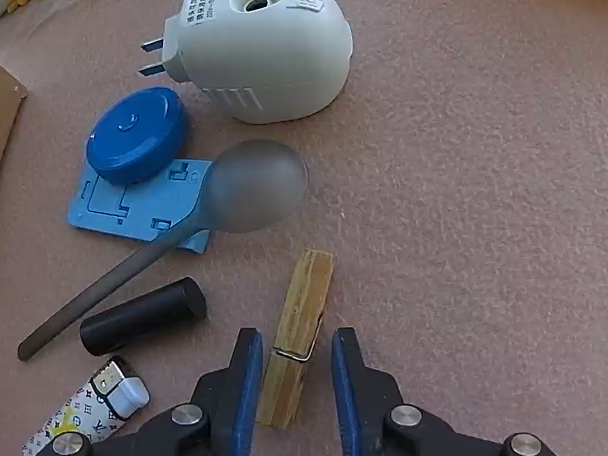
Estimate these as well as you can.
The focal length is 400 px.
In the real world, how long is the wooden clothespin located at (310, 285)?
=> I'd put the wooden clothespin located at (310, 285) at 5.9 centimeters.
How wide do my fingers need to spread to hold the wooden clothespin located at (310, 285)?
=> My estimate is 1.2 centimeters.
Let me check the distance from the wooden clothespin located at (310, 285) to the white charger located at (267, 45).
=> I get 8.1 centimeters.
